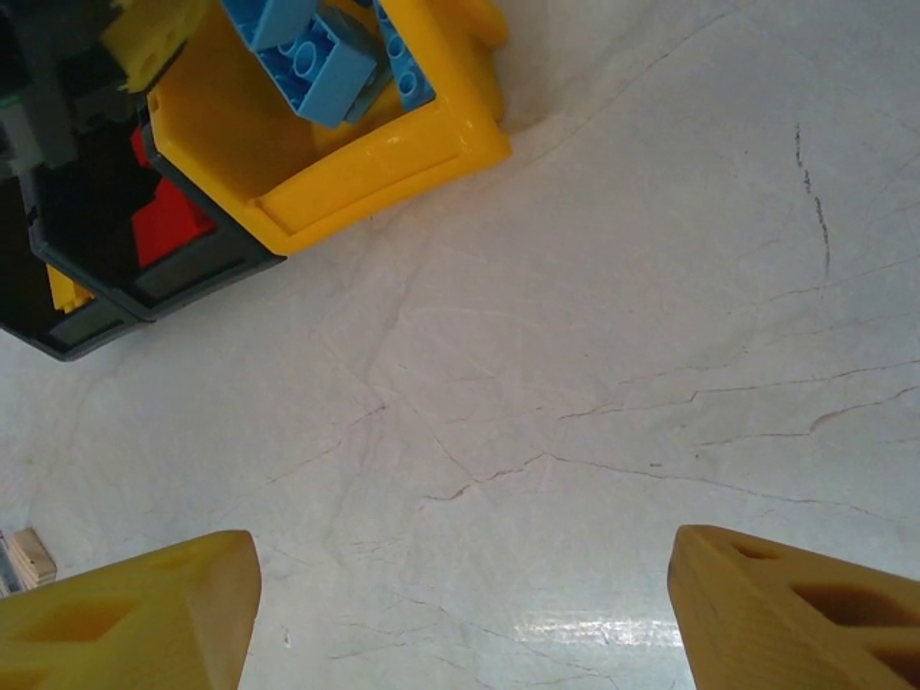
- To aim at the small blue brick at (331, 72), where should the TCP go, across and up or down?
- Shift 4.7 centimeters to the left and 7.2 centimeters up.
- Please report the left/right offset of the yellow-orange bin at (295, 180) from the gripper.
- About 6.4 centimeters to the left.
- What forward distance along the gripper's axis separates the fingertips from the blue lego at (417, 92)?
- Around 16.4 centimeters forward.
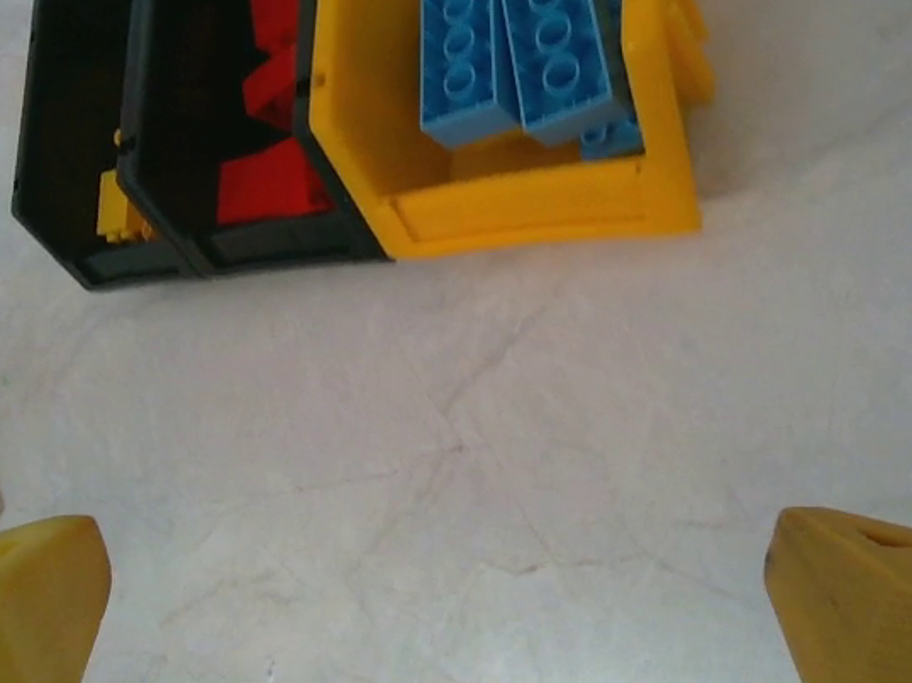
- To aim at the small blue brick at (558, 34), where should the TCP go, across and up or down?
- Shift 4.4 centimeters to the right and 5.3 centimeters up.
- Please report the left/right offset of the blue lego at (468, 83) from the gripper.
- About 1.4 centimeters to the right.
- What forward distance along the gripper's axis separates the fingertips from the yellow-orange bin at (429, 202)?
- Around 16.7 centimeters forward.
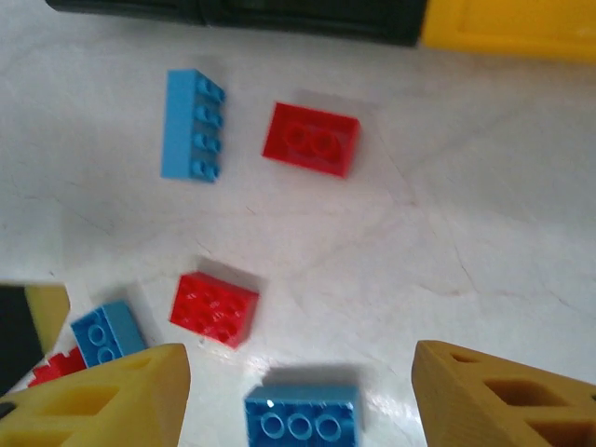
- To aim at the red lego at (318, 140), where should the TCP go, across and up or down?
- Shift 1.1 centimeters to the right and 2.5 centimeters up.
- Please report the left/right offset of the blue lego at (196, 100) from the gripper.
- About 5.9 centimeters to the left.
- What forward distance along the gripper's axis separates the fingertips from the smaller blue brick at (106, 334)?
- Around 11.3 centimeters forward.
